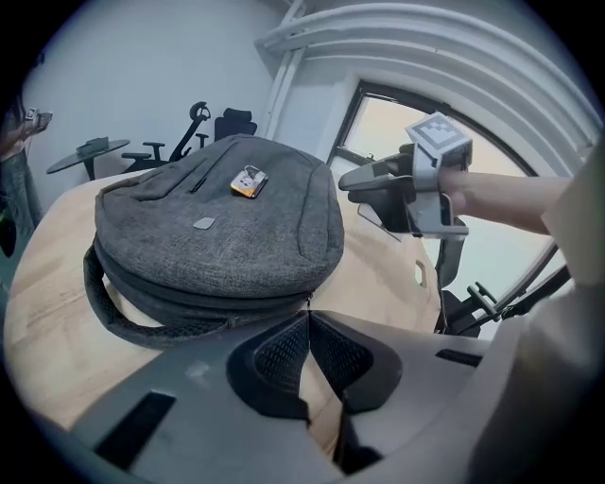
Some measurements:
**The surface at (378,186) and the surface at (335,322): distance?
(A) 11.3 cm
(B) 7.2 cm
(C) 17.8 cm**
(C) 17.8 cm

**Please report the distance between the lens and the surface at (378,186).
(A) 25.8 cm
(B) 38.0 cm
(C) 17.6 cm
(D) 11.9 cm**
(C) 17.6 cm

**how far away is the surface at (401,178) from the camera in this shot
(A) 15.0 cm
(B) 27.1 cm
(C) 8.3 cm**
(A) 15.0 cm

**Seen from the camera, which is farther off, the surface at (209,216) or the surface at (372,178)?
(A) the surface at (372,178)
(B) the surface at (209,216)**
(A) the surface at (372,178)

**Is the surface at (331,324) less than 11 cm away from where the picture was taken?
(A) Yes
(B) No**
(A) Yes

